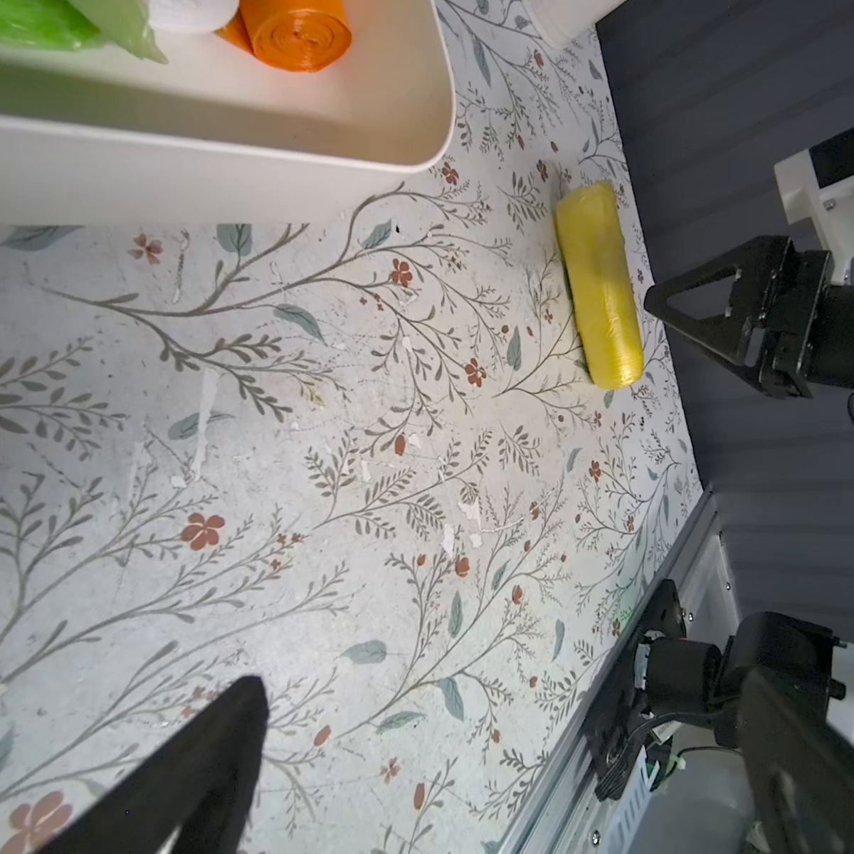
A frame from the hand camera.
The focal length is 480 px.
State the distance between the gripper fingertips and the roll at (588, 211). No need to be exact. 37 centimetres
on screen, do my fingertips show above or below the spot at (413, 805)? above
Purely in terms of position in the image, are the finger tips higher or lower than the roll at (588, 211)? lower
